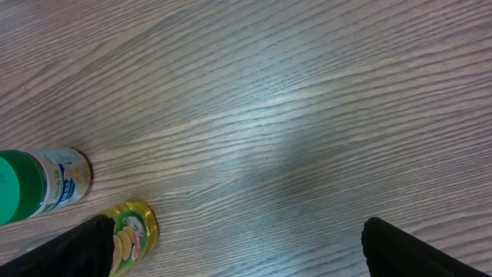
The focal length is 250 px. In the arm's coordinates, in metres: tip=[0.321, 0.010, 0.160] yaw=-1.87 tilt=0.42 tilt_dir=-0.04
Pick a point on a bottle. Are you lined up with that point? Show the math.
Bottle: at (44, 174)
Where the gripper would land: (262, 167)
Error right in the image ≈ -0.199 m
Error up in the image ≈ -0.004 m
Image right, in the arm's axes = (cos(yaw), sin(yaw)) = (cos(-1.87), sin(-1.87)) = (-0.295, -0.956)
Image up, in the arm's axes = (-sin(yaw), cos(yaw)) = (0.956, -0.295)
Move = error right · image right + error up · image up = -0.199 · (-0.295, -0.956) + (-0.004) · (0.956, -0.295) = (0.055, 0.191) m
Goal = tip + move = (0.321, 0.010) + (0.055, 0.191) = (0.376, 0.201) m
Length of the move = √(0.055² + 0.191²) = 0.199 m
Lined up (within 0.02 m)? 0.199 ≥ 0.02, so no
